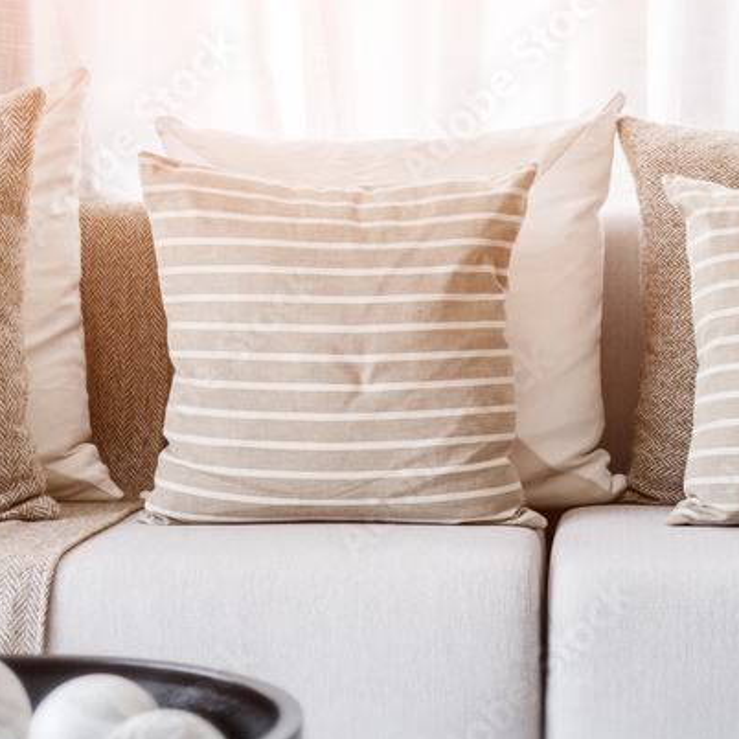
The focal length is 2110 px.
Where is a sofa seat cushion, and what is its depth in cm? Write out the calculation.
Location: (342, 644)
Opposite edges: (67, 559), (537, 706)
Span in the image = √((537 − 67)² + (706 − 559)²) = 492 px
Actual span ≈ 47.2 cm
Depth = focal length × actual span / span in the image = 2110 × 47.2 / 492 = 202.4 cm
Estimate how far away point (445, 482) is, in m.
2.256
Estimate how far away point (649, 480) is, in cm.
247.6
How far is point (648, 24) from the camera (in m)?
2.856
